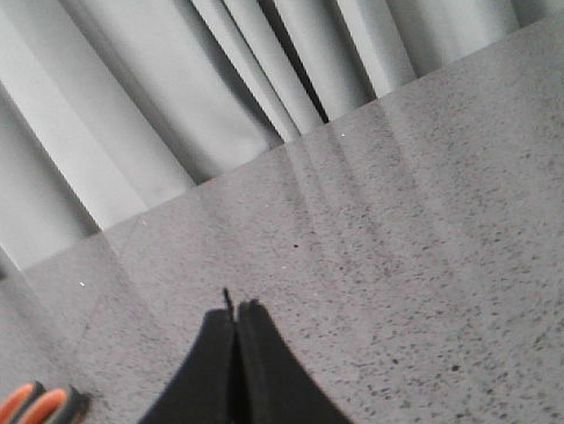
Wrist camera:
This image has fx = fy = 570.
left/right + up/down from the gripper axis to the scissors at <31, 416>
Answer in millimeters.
Left: 123 mm / down: 176 mm.
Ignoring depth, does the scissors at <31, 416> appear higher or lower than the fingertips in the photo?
Lower.
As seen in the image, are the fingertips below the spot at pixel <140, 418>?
No.
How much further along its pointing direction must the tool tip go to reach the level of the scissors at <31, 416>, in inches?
7.1 in.
